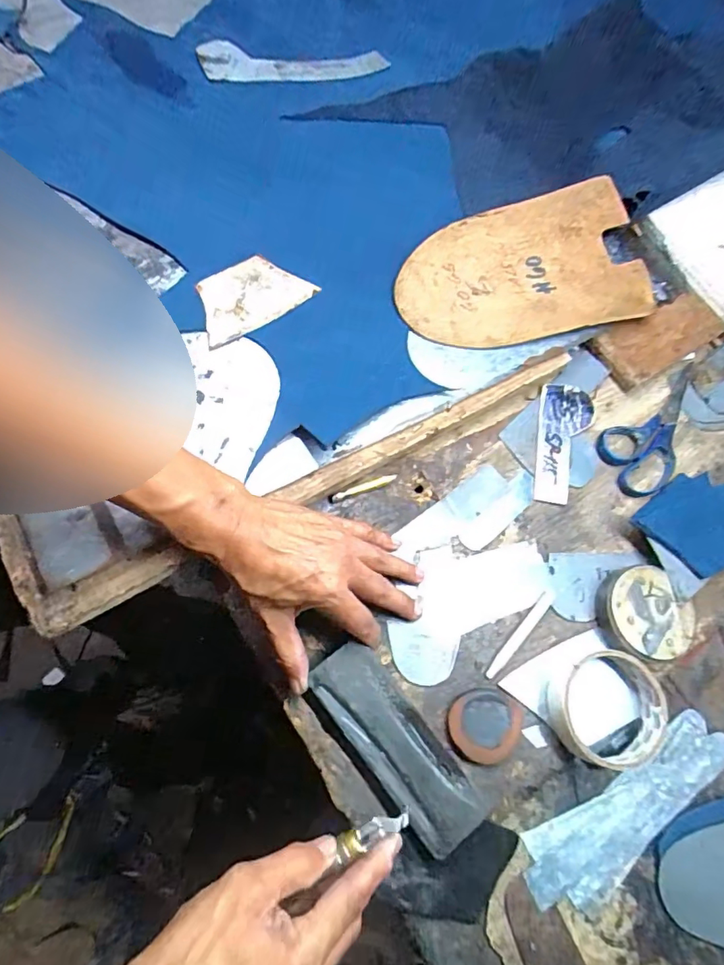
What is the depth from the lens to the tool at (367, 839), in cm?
33.2
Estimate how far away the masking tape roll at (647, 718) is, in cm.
38.8
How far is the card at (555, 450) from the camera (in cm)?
47.3
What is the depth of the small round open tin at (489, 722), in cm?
37.5
